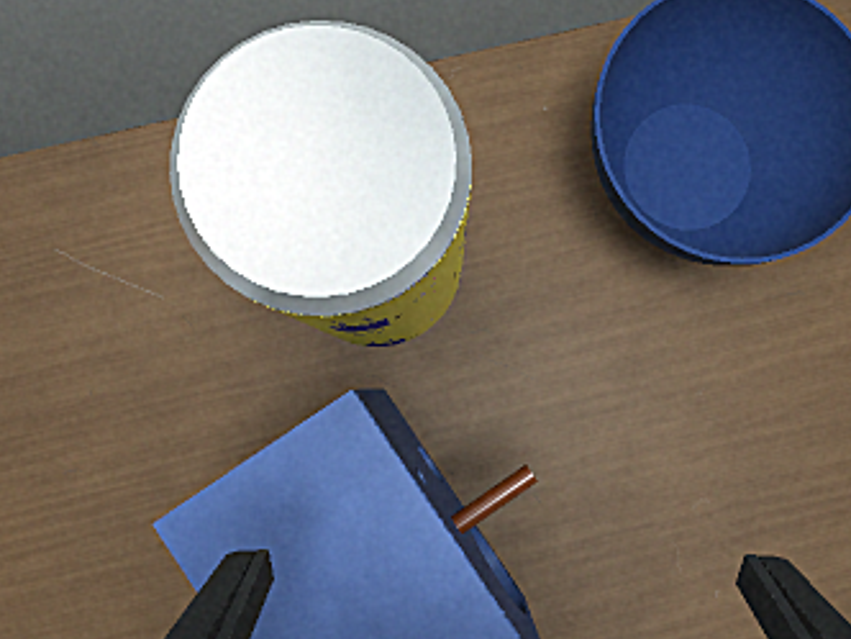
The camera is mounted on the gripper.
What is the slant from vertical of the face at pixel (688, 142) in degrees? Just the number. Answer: 90
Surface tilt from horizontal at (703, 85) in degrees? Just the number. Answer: 47
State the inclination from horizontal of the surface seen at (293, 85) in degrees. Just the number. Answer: 0
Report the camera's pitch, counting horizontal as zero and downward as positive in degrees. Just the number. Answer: 82
